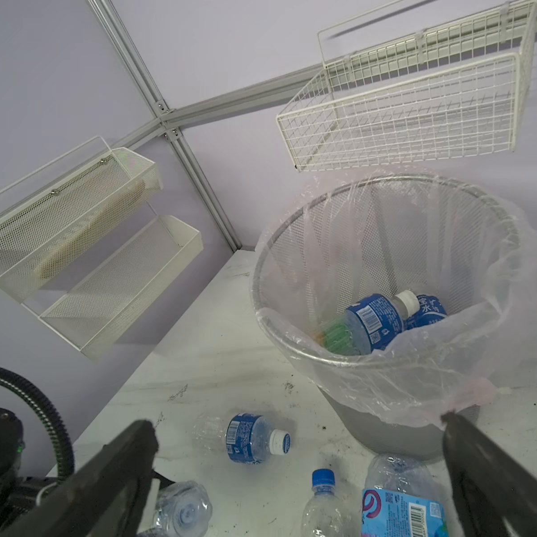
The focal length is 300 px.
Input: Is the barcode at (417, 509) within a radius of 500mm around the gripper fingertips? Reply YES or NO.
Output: YES
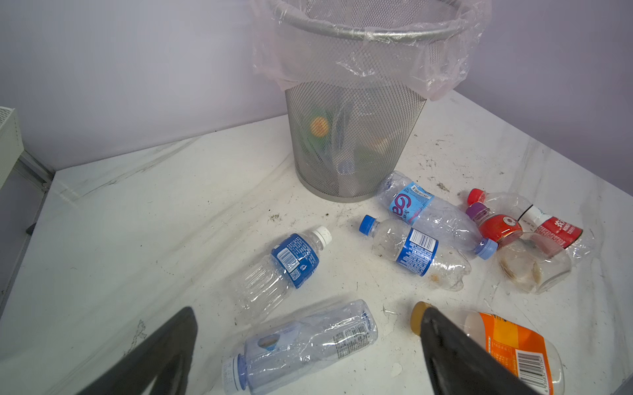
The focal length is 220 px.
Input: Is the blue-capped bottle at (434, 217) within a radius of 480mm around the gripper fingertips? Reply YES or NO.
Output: YES
